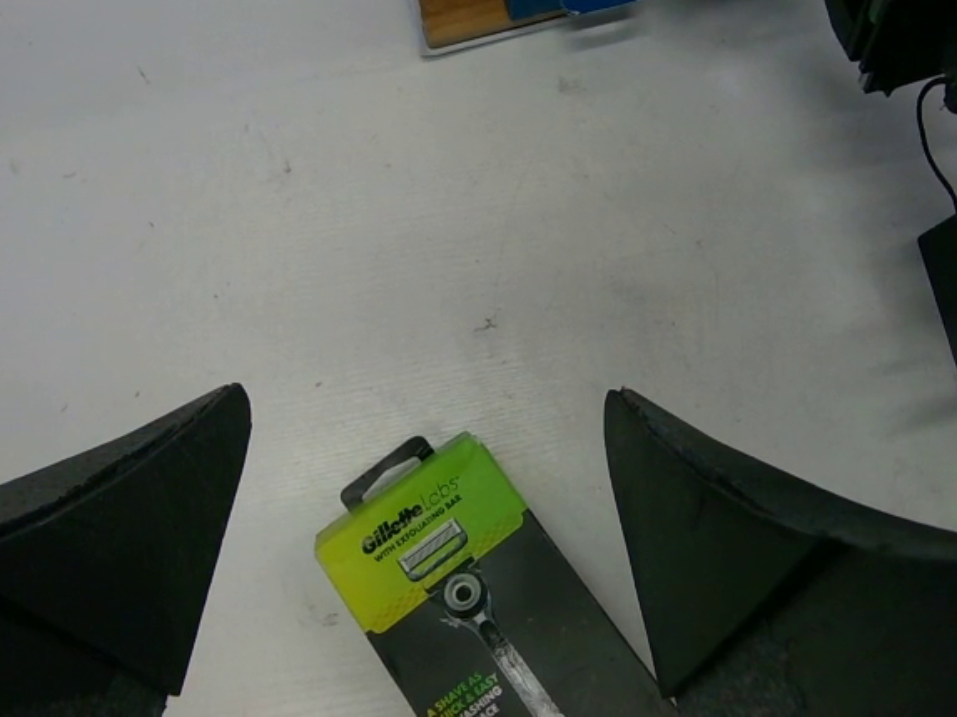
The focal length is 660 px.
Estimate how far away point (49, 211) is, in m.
0.437
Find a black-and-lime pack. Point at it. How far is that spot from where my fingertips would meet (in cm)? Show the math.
Where the fingertips would meet: pixel (428, 399), depth ≈ 14.9 cm
Black-and-lime pack: pixel (478, 617), depth ≈ 30.3 cm
Forward = object depth - fingertip depth = 30.3 - 14.9 = 15.4 cm
Right of the fingertips ≈ 1.8 cm
Down from the fingertips ≈ 11.9 cm
Straight-line distance = √(forward² + right² + down²) = √(15.4² + 1.8² + 11.9²) = 19.5 cm
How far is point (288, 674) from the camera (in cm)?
35.2
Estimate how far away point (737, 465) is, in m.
0.097
